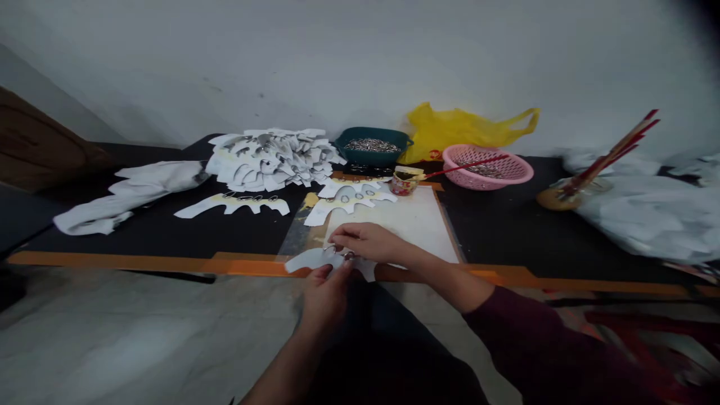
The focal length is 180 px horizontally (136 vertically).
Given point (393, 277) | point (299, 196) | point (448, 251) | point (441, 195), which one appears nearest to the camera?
point (393, 277)

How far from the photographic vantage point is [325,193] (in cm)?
44.1

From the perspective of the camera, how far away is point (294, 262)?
0.862 feet

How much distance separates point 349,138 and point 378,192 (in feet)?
0.95

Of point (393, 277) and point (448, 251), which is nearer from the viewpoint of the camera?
point (393, 277)

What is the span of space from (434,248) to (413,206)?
0.14 m

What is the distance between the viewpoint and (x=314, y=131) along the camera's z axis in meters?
0.54

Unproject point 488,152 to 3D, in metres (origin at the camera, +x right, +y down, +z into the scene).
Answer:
(0.407, -0.211, 0.566)

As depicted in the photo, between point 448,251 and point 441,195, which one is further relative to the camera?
point 441,195

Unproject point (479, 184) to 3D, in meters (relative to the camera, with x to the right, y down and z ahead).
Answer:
(0.312, -0.059, 0.466)

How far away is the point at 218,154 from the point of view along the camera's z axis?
42.8 centimetres

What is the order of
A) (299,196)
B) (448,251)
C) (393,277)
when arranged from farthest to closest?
(299,196) → (448,251) → (393,277)

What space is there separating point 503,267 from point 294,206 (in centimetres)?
46.3

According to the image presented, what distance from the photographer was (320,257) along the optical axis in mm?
264

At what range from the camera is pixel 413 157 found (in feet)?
1.84

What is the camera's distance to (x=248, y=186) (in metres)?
0.43

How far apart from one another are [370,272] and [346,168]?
0.40 metres

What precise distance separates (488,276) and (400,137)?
59.1 cm

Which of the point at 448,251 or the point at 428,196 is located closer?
the point at 448,251

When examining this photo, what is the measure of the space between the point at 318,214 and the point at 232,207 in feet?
0.65

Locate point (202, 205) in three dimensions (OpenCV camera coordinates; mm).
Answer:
(-365, 13, 399)

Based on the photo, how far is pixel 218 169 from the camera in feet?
1.40

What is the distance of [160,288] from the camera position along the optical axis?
2.698ft
